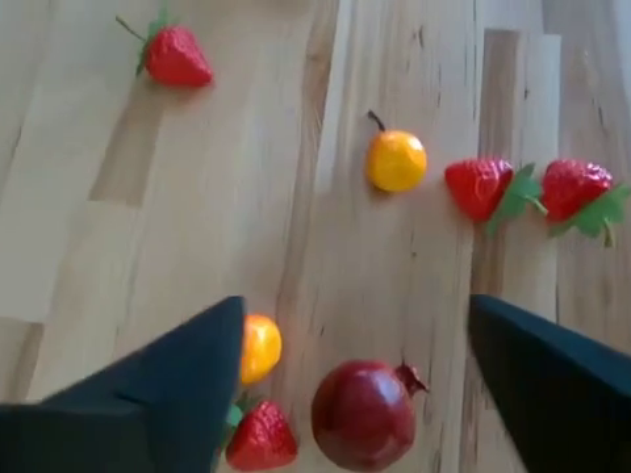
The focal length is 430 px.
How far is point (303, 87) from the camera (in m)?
0.248
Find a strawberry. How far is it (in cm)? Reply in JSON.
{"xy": [583, 199], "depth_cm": 20.3}
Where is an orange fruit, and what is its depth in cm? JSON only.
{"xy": [260, 340], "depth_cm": 20.0}
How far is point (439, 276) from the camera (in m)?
0.222
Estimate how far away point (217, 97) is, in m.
0.248
